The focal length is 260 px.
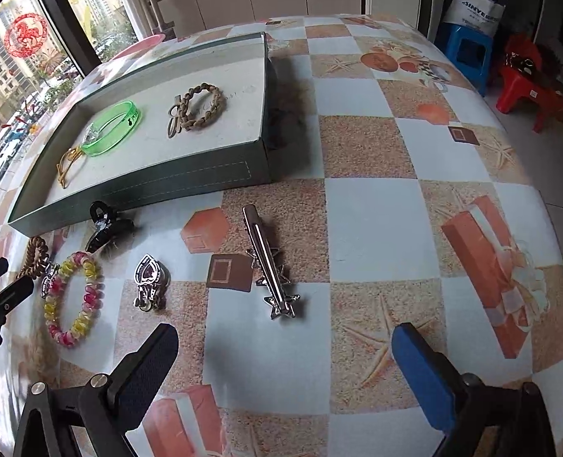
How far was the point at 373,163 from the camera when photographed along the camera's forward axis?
0.517 feet

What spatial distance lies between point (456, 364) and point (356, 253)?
0.268 ft

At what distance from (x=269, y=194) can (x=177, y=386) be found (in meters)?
0.12

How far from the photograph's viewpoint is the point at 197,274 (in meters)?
0.14

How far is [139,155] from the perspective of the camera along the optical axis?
191 millimetres

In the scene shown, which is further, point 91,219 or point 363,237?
point 91,219

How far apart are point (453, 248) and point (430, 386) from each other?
0.09m

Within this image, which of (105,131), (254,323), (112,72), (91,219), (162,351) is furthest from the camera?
(112,72)

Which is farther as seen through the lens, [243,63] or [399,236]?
[243,63]

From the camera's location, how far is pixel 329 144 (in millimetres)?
170

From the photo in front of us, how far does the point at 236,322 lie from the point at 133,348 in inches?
2.68

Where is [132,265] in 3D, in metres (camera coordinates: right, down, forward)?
(-0.097, 0.022, 0.144)

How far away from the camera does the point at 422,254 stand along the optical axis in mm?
124

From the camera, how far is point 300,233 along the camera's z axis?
0.14 m

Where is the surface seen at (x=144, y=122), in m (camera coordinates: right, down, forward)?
(-0.138, -0.112, 0.217)

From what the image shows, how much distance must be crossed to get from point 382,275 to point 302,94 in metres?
0.17

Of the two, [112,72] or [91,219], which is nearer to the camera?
[91,219]

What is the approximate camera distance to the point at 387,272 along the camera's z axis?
0.12 m

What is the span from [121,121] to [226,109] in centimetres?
11.4

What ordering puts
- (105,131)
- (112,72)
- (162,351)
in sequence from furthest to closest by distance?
(112,72)
(105,131)
(162,351)

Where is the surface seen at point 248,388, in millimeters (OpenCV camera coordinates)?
(-16, 76, 104)

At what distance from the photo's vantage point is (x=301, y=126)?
0.18 metres

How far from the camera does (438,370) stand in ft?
0.21
